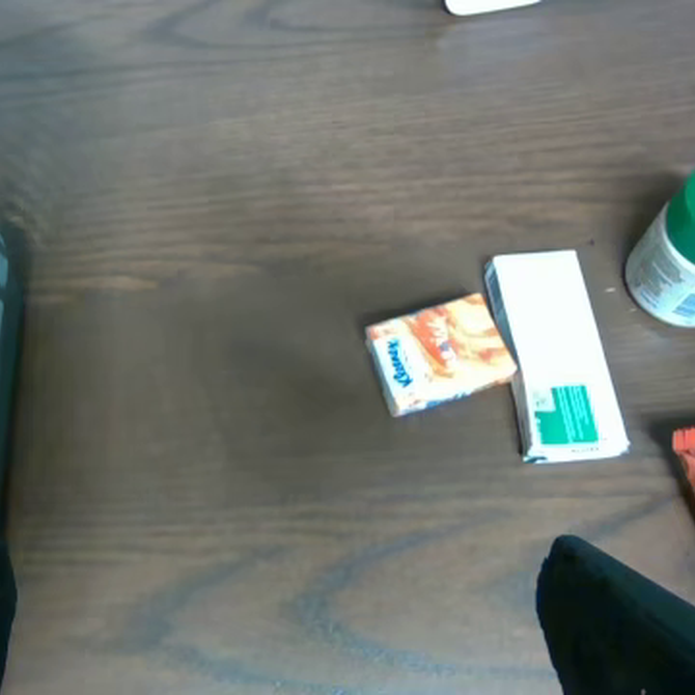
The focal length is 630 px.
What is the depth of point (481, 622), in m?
0.329
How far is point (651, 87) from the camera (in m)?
0.450
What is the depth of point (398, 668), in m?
0.325
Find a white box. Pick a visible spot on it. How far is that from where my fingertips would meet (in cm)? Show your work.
Where the fingertips would meet: at (268, 570), depth ≈ 9.5 cm
White box: at (572, 431), depth ≈ 34.0 cm
Ahead = object depth − fingertip depth = 34.0 − 9.5 = 24.5 cm
Right of the fingertips ≈ 16.3 cm
Down from the fingertips ≈ 1.2 cm
Straight-line distance = √(ahead² + right² + down²) = √(24.5² + 16.3² + 1.2²) = 29.5 cm
